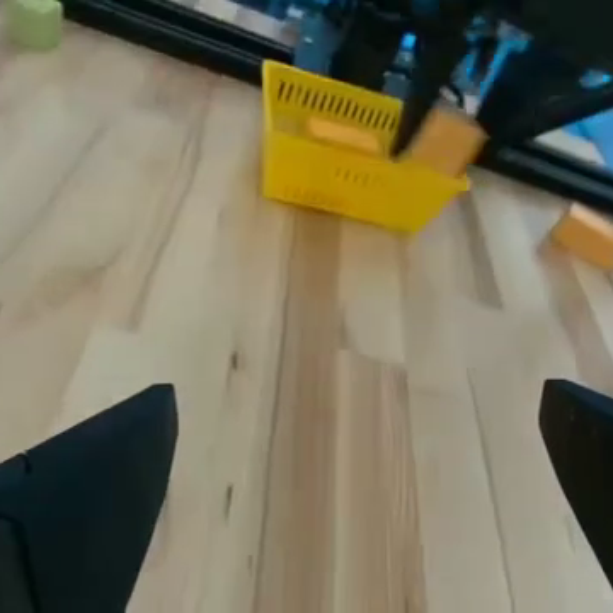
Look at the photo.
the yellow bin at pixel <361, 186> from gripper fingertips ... 12 inches
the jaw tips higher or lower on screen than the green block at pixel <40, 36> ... lower
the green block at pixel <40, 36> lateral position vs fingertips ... 9 inches left
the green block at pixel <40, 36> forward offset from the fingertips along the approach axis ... 15 inches
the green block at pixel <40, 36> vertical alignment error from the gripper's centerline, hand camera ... 4 inches up
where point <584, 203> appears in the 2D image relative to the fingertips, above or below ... above
